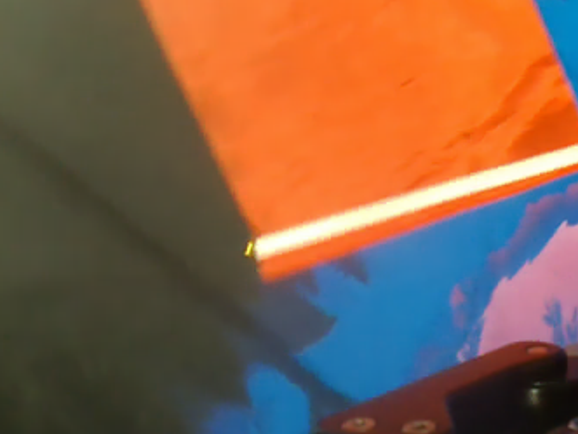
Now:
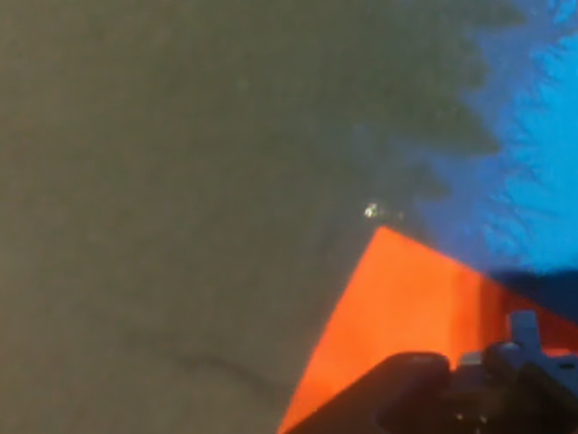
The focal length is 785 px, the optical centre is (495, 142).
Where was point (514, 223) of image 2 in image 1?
out of view
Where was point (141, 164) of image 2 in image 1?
out of view
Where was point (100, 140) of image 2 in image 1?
out of view
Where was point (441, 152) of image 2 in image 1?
out of view
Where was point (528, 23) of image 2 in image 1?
out of view
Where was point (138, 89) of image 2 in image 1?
out of view
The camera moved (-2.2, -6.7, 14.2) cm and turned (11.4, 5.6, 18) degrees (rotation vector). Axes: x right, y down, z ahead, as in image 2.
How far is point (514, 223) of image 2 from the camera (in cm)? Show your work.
In image 1: out of view, so can't triangulate
Depth by eye ≈ 27.8 cm
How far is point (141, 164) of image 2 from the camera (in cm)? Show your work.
In image 1: out of view, so can't triangulate
Depth by eye ≈ 27.9 cm
